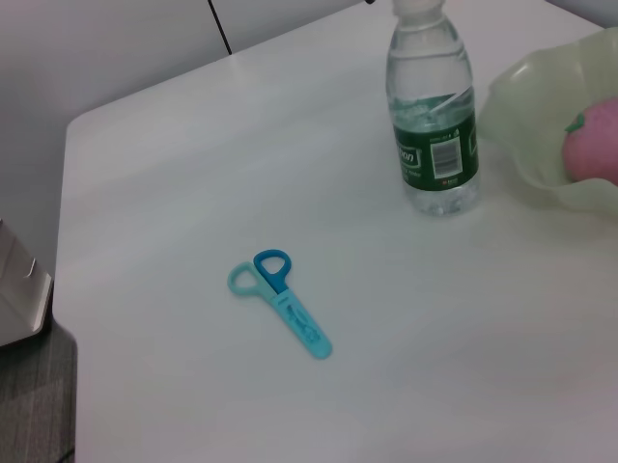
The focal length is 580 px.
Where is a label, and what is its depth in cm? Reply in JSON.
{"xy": [438, 161], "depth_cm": 42.1}
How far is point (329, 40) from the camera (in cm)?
75.9
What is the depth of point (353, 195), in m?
0.508
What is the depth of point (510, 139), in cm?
44.8
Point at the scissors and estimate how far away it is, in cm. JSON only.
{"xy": [271, 286], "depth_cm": 44.3}
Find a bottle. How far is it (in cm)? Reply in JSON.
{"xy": [430, 92], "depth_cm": 39.2}
